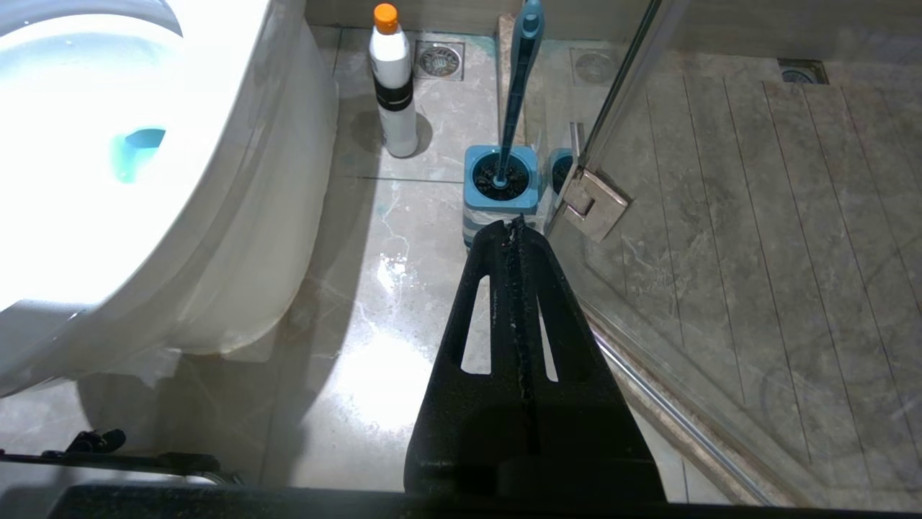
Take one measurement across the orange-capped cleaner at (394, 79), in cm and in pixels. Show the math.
Actual span ≈ 5.8 cm
Endpoints: (374, 82), (412, 77)
Span in the image = √((412 - 374)² + (82 - 77)²) = 38 px
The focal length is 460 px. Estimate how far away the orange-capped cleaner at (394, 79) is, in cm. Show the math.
Distance = focal length × actual span / span in the image = 460 × 5.8 / 38 = 70.2 cm
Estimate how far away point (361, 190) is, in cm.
81.2
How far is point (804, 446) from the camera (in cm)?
52.4
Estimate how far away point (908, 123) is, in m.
0.30
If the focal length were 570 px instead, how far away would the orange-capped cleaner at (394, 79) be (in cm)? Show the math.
Distance = focal length × actual span / span in the image = 570 × 5.8 / 38 = 87.0 cm
